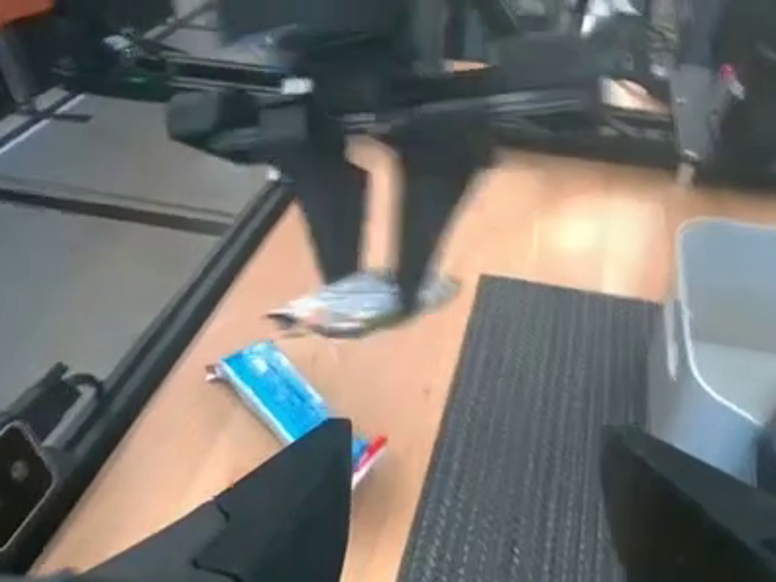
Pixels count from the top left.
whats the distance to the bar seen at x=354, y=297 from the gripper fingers My estimate: 0.158 m.
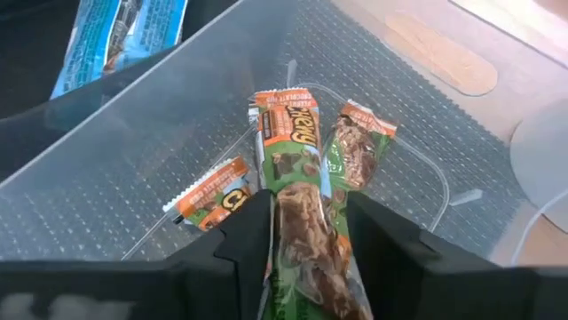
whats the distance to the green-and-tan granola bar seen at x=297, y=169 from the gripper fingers My estimate: 0.016 m.
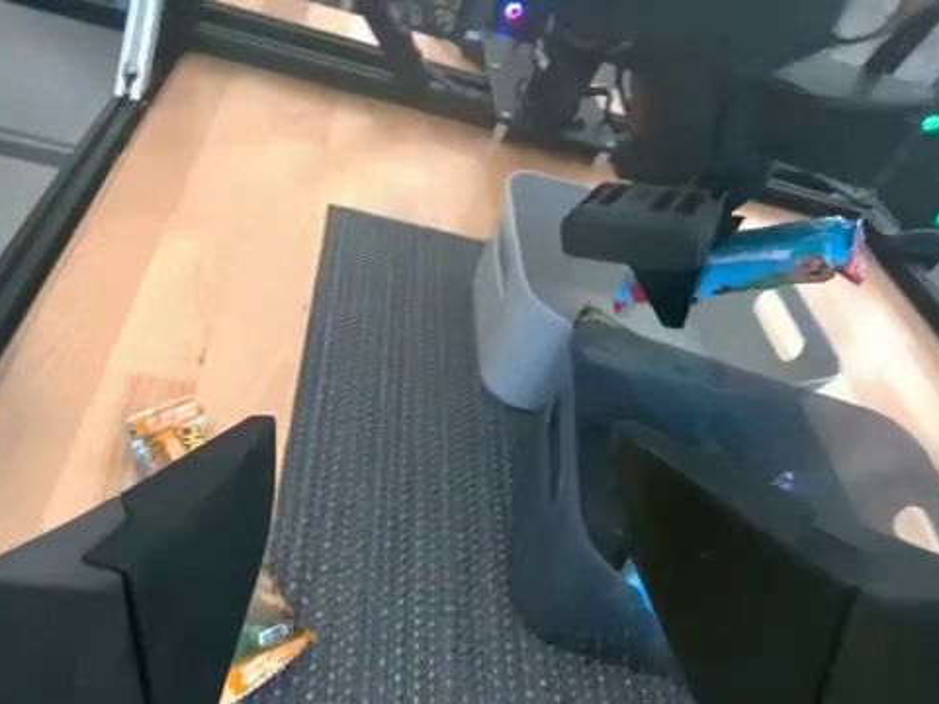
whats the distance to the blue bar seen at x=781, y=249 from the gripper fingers My estimate: 0.247 m.
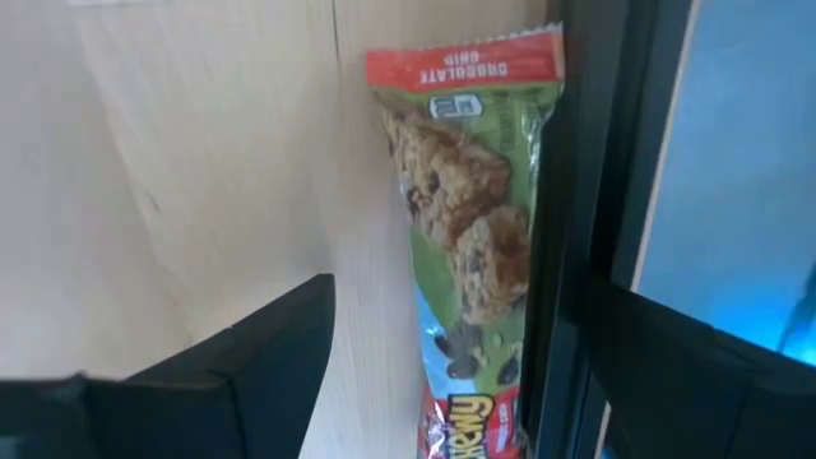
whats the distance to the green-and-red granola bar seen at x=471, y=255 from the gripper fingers My estimate: 0.021 m.
